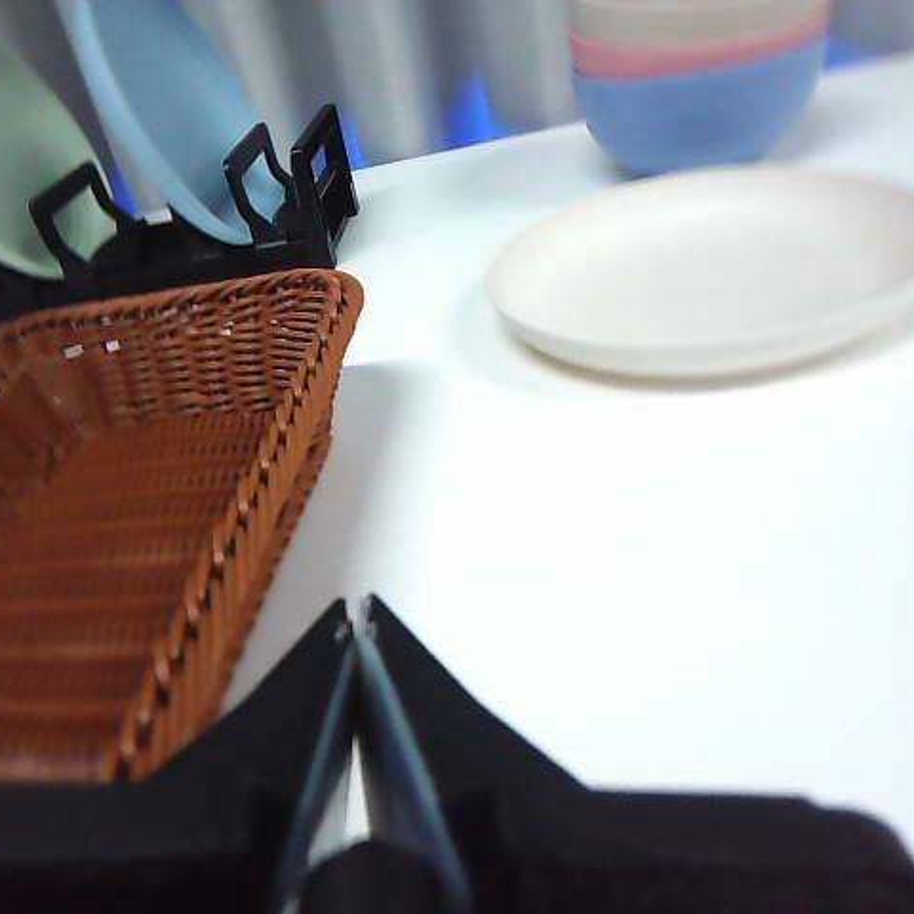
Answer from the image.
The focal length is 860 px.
the pale plate located at [720, 271] along-axis offset from the jaw tips (cm) = 31.0
fingertip plane to the basket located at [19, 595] (cm) = 18.4
the pale plate located at [720, 271] L/R of the jaws = right
hand-cam up/down offset from the gripper axis to the pale plate located at [720, 271] (cm; use signs: + is down) = -0.5
L/R of the basket w.r.t. gripper = left
